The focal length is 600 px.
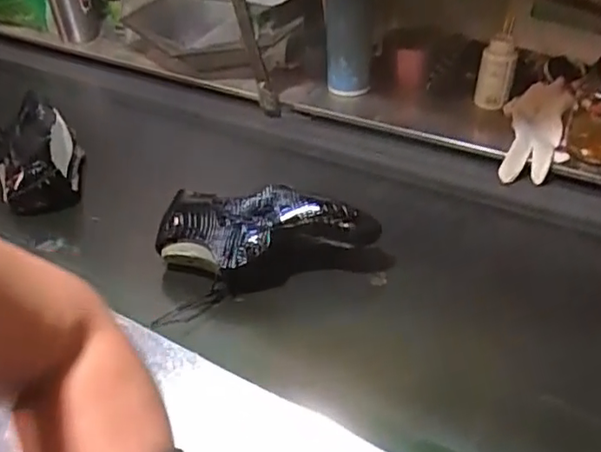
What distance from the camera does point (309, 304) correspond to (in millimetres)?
669

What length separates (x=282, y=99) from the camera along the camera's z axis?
1.020 m

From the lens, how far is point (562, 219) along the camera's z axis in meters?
0.750

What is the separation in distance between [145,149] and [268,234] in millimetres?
521

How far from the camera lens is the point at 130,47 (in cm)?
108.7

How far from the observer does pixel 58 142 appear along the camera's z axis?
846mm

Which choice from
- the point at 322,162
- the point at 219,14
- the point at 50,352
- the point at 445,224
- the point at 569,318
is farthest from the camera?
the point at 219,14

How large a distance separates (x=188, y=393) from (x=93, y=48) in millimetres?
812

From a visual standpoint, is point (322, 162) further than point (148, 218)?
No

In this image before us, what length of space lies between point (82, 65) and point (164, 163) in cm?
25.2

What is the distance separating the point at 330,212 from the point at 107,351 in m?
0.385

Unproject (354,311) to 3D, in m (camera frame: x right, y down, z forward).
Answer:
(0.060, 0.095, 0.664)

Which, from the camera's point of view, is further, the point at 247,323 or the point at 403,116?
the point at 403,116

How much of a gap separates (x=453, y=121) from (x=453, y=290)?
0.398 metres

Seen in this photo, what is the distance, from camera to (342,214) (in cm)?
67.8

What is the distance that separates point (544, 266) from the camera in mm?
692

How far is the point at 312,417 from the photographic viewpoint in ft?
1.629

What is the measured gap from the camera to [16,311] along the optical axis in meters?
0.270

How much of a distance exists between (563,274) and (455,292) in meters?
0.128

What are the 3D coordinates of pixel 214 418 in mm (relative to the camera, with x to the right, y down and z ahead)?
(-74, 166, 517)

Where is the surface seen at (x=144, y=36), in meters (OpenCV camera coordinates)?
(-0.269, -0.328, 1.037)

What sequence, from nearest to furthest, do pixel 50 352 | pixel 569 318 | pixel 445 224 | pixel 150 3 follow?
pixel 50 352 < pixel 569 318 < pixel 445 224 < pixel 150 3

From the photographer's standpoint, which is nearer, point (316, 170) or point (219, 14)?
point (316, 170)
